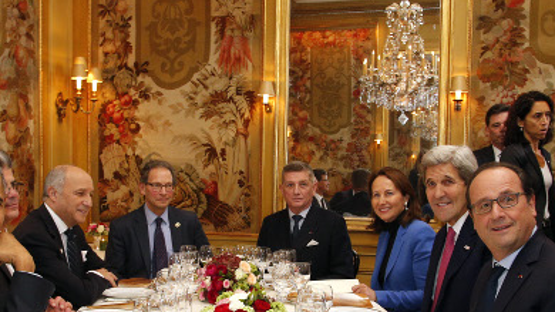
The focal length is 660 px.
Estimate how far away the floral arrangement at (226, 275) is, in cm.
323.2
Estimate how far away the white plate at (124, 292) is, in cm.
389.5
